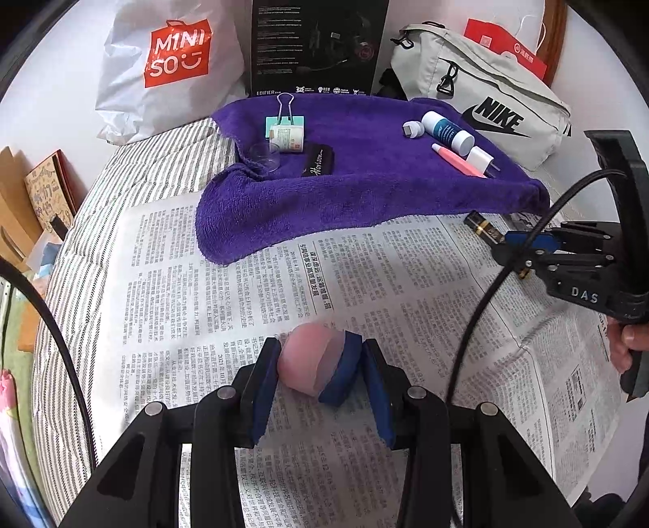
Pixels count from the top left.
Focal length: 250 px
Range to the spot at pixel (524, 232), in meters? 0.165 meters
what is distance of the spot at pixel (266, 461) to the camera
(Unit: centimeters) 9.0 centimeters
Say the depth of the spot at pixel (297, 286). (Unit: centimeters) 14.7 centimeters
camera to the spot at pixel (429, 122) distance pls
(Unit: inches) 10.6 inches
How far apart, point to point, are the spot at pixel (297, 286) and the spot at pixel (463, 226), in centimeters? 15.6 centimeters
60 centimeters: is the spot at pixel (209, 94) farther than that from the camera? no
